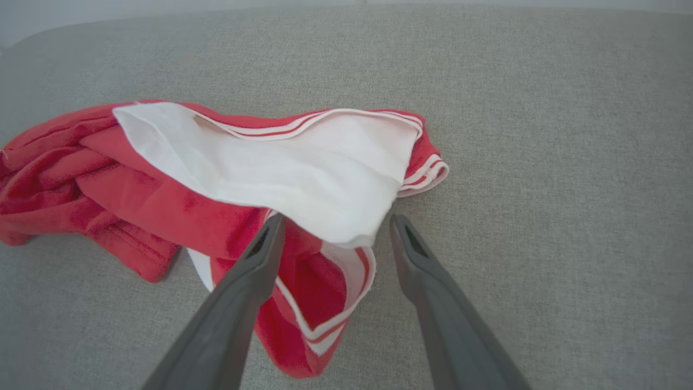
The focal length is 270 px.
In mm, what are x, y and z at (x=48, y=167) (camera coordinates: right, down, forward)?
(-216, -19, 184)

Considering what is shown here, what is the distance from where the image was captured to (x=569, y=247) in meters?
0.150

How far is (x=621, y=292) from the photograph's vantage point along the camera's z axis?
139mm

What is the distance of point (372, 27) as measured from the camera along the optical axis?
255mm

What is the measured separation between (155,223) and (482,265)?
17.9 centimetres

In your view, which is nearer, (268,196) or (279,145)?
(268,196)

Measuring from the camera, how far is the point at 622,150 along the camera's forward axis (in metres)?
0.169

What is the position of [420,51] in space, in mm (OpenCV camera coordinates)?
(65, -123, 228)

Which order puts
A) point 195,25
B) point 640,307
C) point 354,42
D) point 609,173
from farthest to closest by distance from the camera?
point 195,25, point 354,42, point 609,173, point 640,307

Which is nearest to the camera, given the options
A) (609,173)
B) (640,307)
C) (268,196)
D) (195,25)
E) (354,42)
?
(268,196)

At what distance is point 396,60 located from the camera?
0.738ft

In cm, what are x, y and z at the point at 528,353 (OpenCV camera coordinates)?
(9.6, 8.4, 13.5)

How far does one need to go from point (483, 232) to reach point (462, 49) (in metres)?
0.161

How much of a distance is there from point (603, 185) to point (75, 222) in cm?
34.2

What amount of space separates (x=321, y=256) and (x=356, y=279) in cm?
2.0

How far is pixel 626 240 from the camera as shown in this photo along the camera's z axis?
0.148 metres

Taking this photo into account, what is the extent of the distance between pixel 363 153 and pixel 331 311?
83mm

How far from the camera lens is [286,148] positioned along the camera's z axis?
143 mm

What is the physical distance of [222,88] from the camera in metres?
0.238

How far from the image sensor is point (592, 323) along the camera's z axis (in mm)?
136

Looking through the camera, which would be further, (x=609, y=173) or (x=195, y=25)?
(x=195, y=25)

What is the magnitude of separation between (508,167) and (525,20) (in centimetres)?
16.6

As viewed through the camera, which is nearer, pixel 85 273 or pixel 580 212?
pixel 580 212
